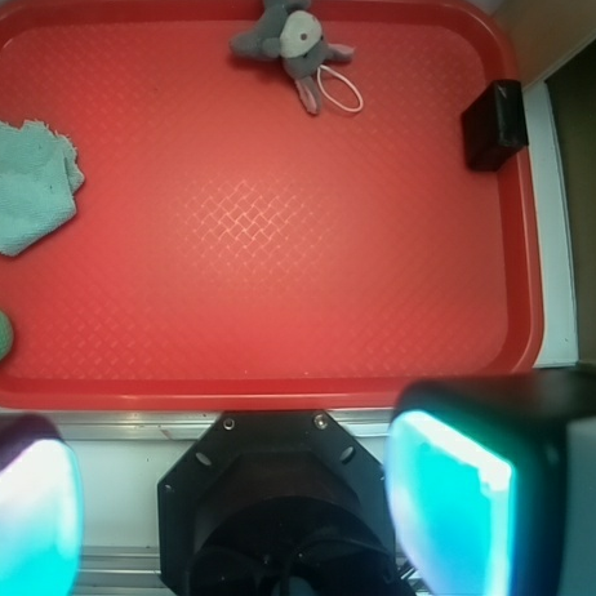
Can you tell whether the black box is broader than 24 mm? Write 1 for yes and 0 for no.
1
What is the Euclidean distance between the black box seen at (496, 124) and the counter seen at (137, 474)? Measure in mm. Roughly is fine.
Around 331 mm, point to point.
